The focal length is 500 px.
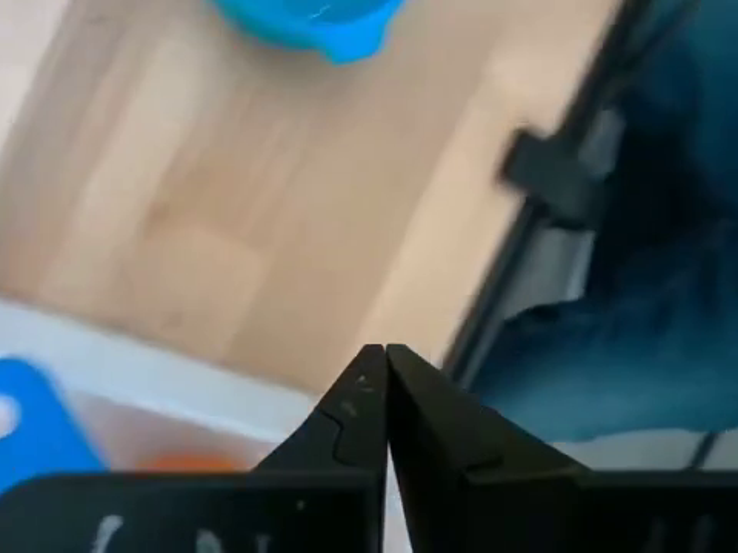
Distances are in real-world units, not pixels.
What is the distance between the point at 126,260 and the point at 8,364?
5.4cm

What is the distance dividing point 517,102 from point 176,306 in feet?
0.55

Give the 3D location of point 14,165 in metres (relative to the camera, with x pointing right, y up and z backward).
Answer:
(-0.114, 0.036, -0.153)

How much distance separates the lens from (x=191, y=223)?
178mm

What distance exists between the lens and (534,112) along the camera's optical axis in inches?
8.90

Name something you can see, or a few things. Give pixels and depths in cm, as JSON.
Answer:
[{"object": "white basket", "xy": [148, 377], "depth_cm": 18.3}]

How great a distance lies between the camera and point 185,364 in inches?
7.39

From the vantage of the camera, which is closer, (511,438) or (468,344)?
(511,438)

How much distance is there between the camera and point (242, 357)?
19.6cm

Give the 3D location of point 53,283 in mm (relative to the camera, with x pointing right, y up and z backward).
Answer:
(-109, -2, -164)

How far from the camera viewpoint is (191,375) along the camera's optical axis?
0.19 m

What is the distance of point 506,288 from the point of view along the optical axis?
0.24m

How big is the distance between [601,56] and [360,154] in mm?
126

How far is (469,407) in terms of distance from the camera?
74 millimetres

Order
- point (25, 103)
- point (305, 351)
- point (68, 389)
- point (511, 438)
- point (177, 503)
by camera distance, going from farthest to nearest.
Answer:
point (305, 351)
point (68, 389)
point (25, 103)
point (511, 438)
point (177, 503)

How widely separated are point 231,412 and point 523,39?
19.9 centimetres

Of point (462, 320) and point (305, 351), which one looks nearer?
point (305, 351)

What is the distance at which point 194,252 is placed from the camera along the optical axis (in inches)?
7.11
